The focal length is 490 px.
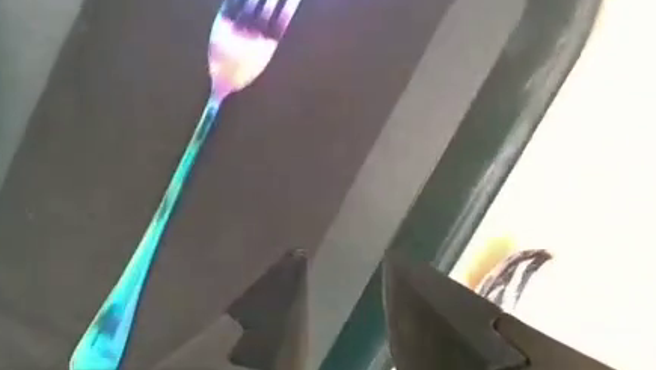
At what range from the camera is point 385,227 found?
18.9cm

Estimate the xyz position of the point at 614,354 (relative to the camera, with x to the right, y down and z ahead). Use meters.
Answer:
(0.130, 0.077, 0.230)

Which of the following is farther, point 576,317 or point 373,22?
point 576,317

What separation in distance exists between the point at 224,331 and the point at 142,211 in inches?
4.64

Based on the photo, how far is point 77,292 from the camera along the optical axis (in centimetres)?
17.6

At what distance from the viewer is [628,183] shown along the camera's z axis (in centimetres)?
21.3

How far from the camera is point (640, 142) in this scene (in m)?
0.21

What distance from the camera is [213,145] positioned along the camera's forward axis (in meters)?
0.17

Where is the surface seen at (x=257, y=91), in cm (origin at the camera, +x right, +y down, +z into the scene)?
(-2.5, -3.3, 17.2)

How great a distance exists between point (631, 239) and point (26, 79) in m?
0.25

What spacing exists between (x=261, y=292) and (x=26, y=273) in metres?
0.14

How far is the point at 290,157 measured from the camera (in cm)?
17.9

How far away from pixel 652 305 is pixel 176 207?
0.696 ft

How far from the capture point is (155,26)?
163mm

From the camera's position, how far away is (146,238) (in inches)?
6.93

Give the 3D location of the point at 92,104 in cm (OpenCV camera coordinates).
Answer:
(-8.2, -2.8, 16.5)

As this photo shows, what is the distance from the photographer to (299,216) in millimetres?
183

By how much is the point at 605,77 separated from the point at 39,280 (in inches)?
9.09

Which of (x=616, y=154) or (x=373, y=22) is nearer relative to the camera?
(x=373, y=22)

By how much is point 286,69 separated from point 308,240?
64mm

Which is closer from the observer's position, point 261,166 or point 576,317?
point 261,166
